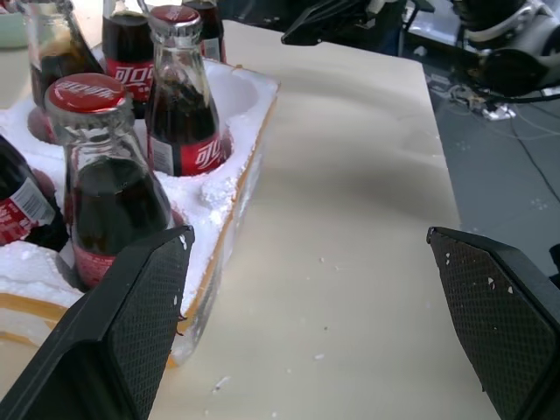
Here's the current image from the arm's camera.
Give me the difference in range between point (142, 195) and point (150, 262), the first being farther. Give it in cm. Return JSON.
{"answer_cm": 7.2}
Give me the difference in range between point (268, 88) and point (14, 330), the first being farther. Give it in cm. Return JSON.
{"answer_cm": 10.3}
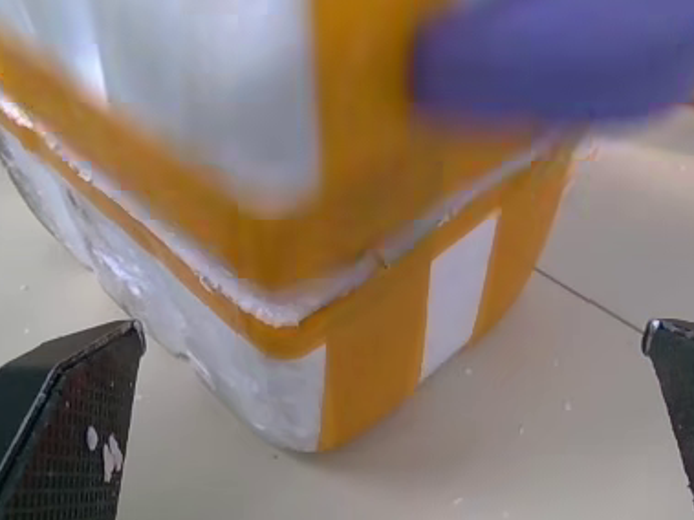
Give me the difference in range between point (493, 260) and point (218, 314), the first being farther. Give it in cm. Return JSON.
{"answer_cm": 4.7}
